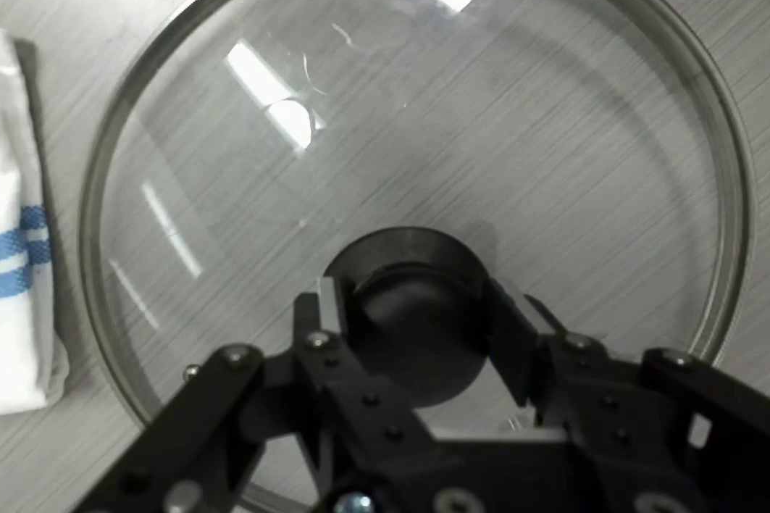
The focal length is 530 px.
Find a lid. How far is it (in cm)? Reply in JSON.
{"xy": [330, 115], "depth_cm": 20.5}
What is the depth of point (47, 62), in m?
0.205
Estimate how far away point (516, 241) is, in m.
0.213
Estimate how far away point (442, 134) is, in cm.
20.4
